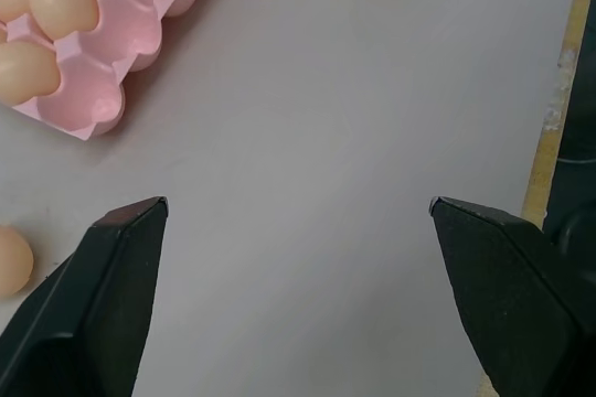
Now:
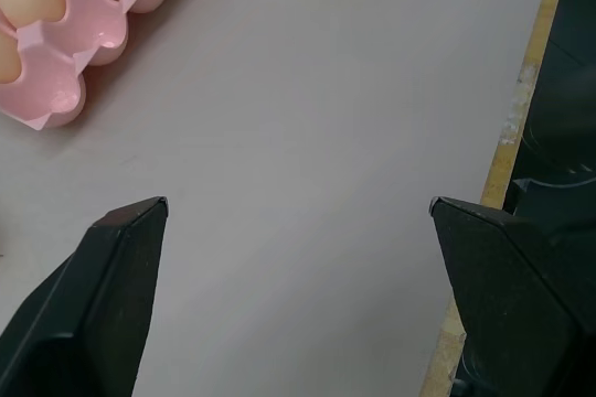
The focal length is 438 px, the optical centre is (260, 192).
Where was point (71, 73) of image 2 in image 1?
[111, 82]
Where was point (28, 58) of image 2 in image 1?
[66, 70]
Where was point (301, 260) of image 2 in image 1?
[354, 255]
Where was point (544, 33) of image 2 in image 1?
[582, 16]
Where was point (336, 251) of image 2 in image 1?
[387, 245]
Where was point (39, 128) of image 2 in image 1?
[85, 138]
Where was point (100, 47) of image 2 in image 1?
[138, 55]
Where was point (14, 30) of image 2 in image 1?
[51, 42]
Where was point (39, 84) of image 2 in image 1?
[79, 93]
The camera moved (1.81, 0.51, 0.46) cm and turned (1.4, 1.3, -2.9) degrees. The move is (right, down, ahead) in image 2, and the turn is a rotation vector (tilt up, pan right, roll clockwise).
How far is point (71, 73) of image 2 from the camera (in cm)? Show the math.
Match in image 1: (111, 82)
Lens distortion: small
With the camera's turn undone = (111, 82) rotated by (-1.4, -1.3, 2.9) degrees = (106, 85)
Shift in x = 106 - 71 = 35 px
Pixels from centre = 106 - 260 = -154 px
Depth = (focal length * move right - pixels from centre * move ahead) / shift = (438 * 1.81 - (-154) * 0.46) / 35 = (792.78 - (-70.84)) / 35 = 863.62 / 35 = 24.7 cm
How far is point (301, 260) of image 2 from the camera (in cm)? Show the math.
Match in image 1: (354, 255)
Lens distortion: small
With the camera's turn undone = (354, 255) rotated by (-1.4, -1.3, 2.9) degrees = (340, 270)
Shift in x = 340 - 301 = 39 px
Pixels from centre = 340 - 260 = 80 px
Depth = (focal length * move right - pixels from centre * move ahead) / shift = (438 * 1.81 - 80 * 0.46) / 39 = (792.78 - 36.8) / 39 = 755.98 / 39 = 19.4 cm
